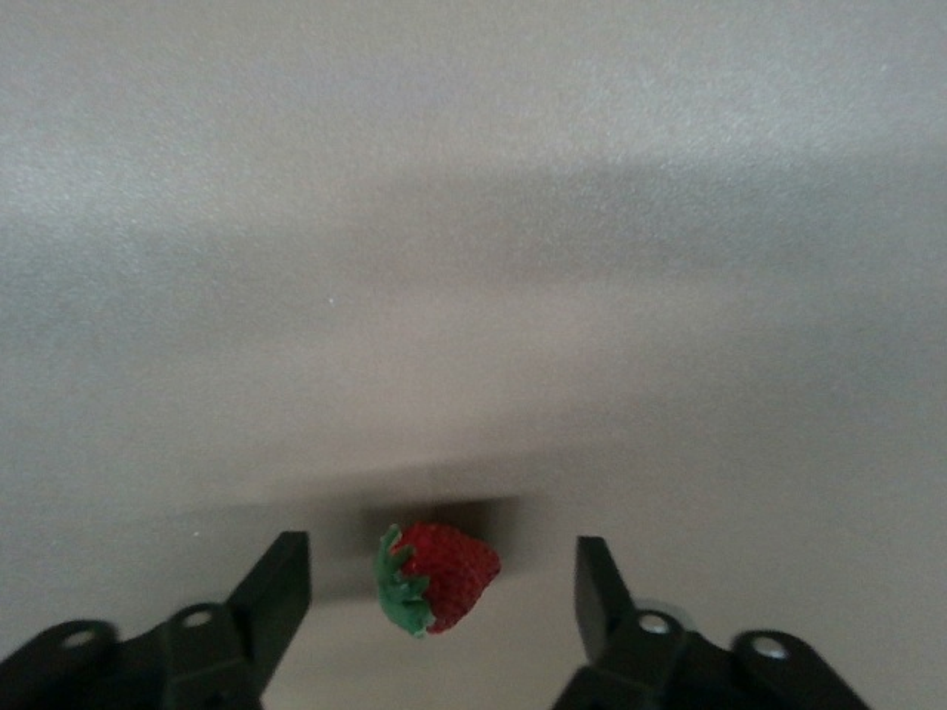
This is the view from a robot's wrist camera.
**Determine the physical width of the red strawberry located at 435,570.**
About 0.031 m, judging by the image.

